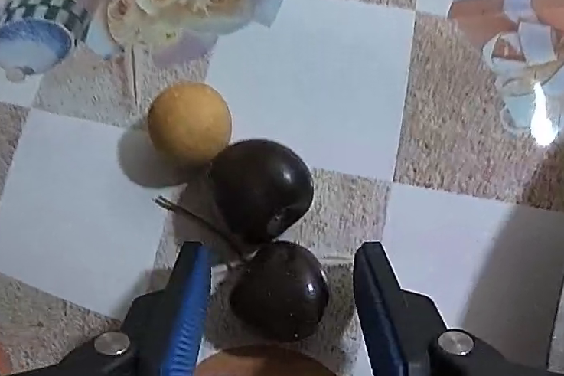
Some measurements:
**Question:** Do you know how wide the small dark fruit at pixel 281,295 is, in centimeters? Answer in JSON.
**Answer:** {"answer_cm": 2.4}

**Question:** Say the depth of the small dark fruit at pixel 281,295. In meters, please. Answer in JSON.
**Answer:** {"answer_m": 0.115}

